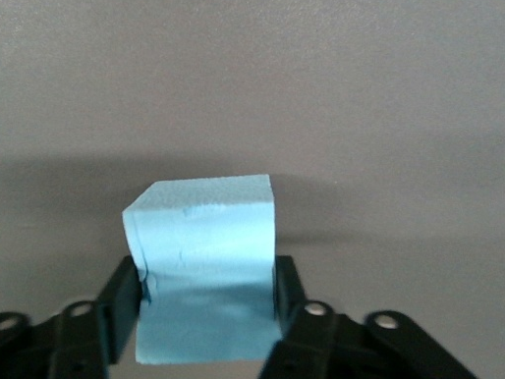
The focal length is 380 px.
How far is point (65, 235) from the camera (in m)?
0.213
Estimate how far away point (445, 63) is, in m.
0.199
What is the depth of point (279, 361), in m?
0.086
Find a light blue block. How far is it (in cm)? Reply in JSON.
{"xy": [198, 233], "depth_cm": 13.9}
